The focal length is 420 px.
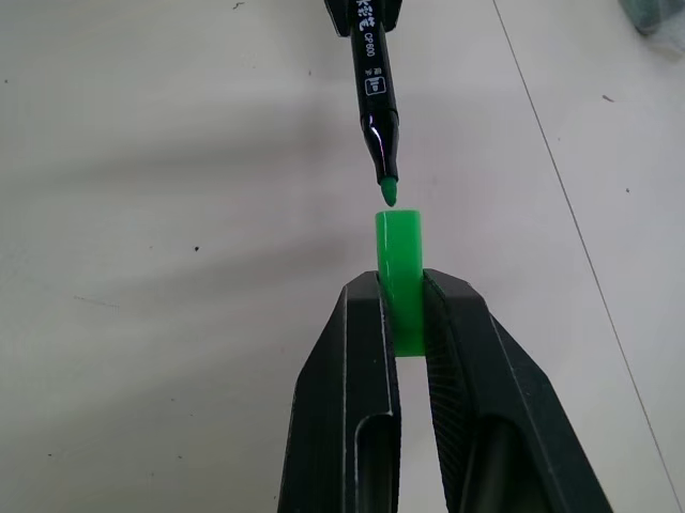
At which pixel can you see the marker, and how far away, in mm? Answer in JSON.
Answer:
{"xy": [371, 87], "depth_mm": 138}

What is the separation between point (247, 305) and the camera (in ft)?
0.546

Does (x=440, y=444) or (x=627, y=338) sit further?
(x=627, y=338)

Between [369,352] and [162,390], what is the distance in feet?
0.356

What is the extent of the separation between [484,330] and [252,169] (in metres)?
0.139

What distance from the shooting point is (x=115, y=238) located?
15.3cm

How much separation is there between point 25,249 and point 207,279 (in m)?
0.060

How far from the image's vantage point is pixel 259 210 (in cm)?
18.0

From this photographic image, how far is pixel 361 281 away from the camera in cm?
9.2

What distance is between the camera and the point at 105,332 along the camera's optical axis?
0.145 metres

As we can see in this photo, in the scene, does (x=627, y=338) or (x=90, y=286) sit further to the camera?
(x=627, y=338)

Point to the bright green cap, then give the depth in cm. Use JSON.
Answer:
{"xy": [398, 273], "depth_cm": 9.4}

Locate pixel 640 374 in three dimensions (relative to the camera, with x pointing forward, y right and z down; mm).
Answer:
(248, 180, 71)

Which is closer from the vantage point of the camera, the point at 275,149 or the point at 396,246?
the point at 396,246

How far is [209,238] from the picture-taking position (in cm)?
16.8

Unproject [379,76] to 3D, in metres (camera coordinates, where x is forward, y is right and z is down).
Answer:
(0.140, 0.014, -0.060)

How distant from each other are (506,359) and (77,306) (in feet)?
0.455

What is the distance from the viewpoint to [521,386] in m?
0.062

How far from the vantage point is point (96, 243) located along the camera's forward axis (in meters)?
0.150
